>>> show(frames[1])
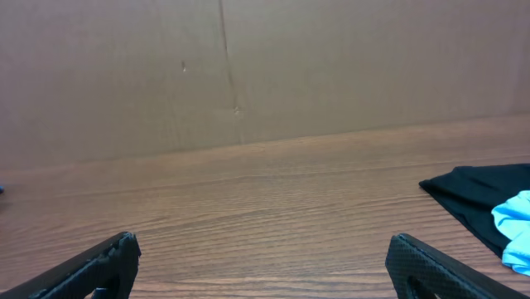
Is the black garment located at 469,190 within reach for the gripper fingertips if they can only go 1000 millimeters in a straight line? Yes
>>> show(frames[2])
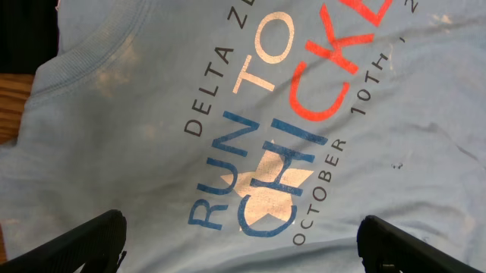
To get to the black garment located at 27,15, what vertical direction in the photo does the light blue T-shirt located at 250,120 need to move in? Up
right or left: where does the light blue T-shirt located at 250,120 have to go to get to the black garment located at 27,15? Left
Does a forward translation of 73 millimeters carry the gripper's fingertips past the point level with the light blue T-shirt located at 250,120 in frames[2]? No
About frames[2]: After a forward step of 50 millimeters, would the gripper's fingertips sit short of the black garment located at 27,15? Yes
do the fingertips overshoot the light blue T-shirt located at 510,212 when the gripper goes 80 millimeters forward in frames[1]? No
